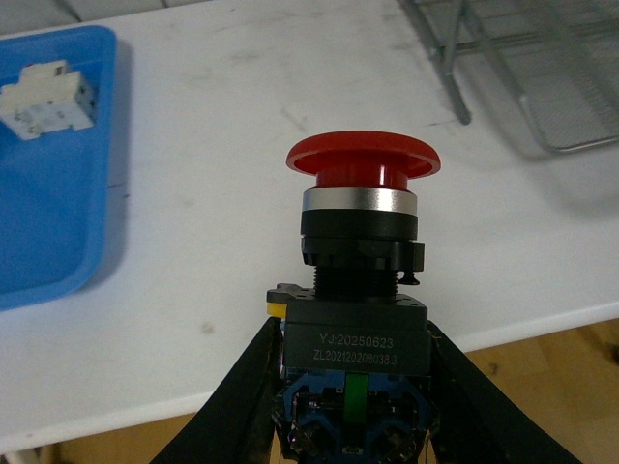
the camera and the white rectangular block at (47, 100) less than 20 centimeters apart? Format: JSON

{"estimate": false}

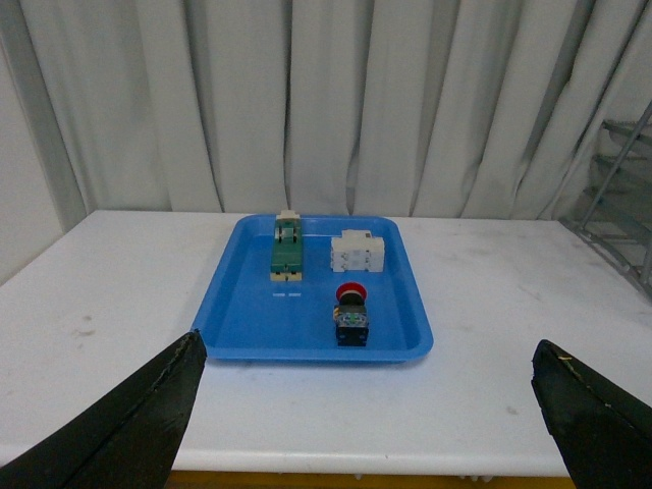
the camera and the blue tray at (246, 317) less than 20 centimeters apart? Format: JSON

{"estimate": false}

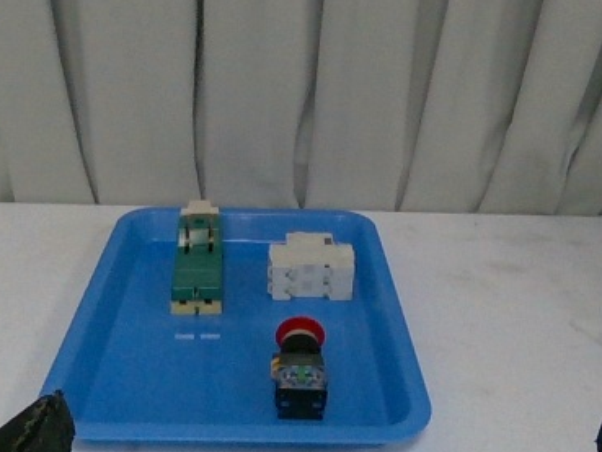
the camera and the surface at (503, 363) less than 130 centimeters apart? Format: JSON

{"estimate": true}

